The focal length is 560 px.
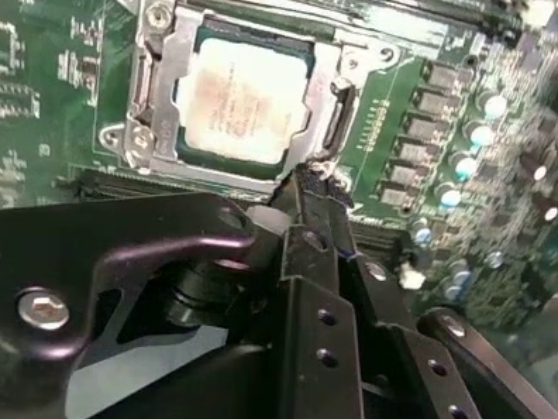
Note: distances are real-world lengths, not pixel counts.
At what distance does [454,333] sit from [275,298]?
0.134ft

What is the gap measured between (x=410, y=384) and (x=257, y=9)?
0.482ft

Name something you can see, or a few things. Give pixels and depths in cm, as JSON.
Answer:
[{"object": "cpu cover", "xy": [150, 78], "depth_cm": 20.2}]

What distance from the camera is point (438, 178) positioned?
0.767 ft

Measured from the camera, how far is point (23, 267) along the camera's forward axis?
0.072 meters

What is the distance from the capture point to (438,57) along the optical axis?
0.208 meters

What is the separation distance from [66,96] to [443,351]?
0.169 metres

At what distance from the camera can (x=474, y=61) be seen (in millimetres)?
208

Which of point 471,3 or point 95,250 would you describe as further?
point 471,3

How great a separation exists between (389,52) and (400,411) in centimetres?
15.0

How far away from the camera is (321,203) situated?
0.479ft

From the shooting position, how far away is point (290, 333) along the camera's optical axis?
0.272 ft

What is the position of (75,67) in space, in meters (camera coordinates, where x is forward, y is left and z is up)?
(0.204, 0.074, 0.052)

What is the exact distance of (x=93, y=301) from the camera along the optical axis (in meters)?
0.074

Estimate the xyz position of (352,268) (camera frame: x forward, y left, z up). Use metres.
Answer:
(0.124, -0.016, -0.013)

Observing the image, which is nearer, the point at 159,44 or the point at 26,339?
the point at 26,339

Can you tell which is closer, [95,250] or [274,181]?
[95,250]

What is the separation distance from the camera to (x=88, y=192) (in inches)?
8.71
